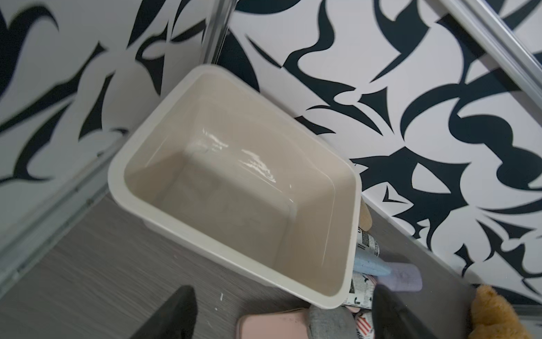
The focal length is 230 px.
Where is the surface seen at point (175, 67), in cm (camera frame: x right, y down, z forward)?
(-19.5, -19.8, 48.7)

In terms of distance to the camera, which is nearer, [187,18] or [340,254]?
[340,254]

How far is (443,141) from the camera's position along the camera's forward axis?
1.606 ft

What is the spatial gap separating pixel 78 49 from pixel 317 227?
41.6cm

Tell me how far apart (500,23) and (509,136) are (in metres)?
0.220

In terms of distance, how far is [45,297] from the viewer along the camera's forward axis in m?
0.309

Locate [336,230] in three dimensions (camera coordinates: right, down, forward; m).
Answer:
(0.110, 0.094, 0.382)

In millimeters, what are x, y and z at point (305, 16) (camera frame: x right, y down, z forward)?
(65, -267, 430)

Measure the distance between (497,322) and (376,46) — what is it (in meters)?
0.725

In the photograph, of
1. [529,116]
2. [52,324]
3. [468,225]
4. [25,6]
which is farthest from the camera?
[468,225]

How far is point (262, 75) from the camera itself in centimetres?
54.3

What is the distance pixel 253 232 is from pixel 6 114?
1.191 ft

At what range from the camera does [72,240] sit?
1.121 feet

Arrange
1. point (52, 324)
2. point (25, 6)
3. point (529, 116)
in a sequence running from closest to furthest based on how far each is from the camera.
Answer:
point (25, 6) → point (52, 324) → point (529, 116)

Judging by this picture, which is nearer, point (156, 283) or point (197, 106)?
point (156, 283)

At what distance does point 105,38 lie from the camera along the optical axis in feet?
0.976

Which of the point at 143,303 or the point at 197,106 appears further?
the point at 197,106

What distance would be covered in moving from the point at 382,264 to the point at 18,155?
0.633 metres

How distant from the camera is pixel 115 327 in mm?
325

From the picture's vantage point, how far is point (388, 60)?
1.403 ft

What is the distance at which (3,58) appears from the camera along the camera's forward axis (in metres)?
0.214

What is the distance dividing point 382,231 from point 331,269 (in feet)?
1.209

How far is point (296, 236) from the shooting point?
0.476 metres
